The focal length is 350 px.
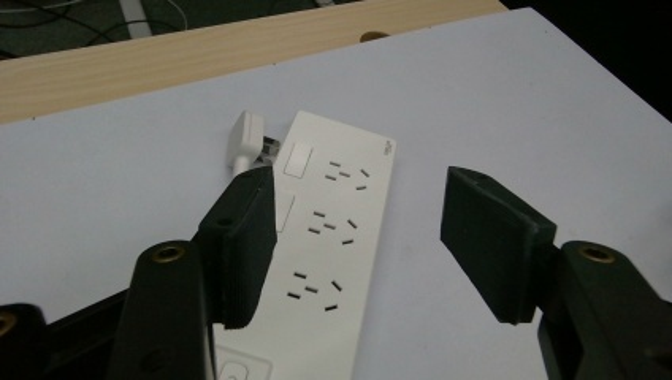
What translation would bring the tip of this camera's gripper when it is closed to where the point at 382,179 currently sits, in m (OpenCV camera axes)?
(0.025, -0.010, 0.147)

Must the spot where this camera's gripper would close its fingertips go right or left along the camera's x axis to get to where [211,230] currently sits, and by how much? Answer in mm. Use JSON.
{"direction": "left", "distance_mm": 37}

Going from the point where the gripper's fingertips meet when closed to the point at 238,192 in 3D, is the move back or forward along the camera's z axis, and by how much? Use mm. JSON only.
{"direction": "back", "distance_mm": 20}

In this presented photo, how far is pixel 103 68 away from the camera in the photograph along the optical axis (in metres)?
0.32

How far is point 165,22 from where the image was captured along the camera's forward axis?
1.22 metres

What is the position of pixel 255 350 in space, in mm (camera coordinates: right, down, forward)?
(-44, 87, 187)

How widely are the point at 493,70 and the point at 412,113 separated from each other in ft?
0.44

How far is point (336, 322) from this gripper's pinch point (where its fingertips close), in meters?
0.12

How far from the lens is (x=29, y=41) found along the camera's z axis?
1.06 meters

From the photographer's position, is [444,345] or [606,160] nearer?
[444,345]

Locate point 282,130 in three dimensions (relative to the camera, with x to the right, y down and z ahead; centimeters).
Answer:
(-4.6, -5.1, 29.6)

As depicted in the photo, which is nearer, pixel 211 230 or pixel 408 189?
pixel 211 230

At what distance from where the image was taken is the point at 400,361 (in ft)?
0.72

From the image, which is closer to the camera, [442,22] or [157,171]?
[157,171]

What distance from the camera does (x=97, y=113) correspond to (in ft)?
0.90

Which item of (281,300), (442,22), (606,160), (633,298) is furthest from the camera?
(442,22)

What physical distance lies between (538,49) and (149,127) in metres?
0.45

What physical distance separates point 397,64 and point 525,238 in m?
0.33

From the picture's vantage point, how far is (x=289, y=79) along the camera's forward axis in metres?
0.33

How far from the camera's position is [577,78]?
0.41 meters

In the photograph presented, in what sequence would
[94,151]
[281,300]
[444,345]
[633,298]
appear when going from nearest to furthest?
[633,298]
[281,300]
[444,345]
[94,151]

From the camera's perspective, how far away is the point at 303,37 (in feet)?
1.29

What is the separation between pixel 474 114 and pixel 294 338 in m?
0.27

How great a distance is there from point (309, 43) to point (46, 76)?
0.832ft

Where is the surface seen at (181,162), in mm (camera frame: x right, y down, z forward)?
(-119, -22, 265)

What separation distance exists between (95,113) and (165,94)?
5.5 cm

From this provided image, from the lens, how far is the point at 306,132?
0.883 ft
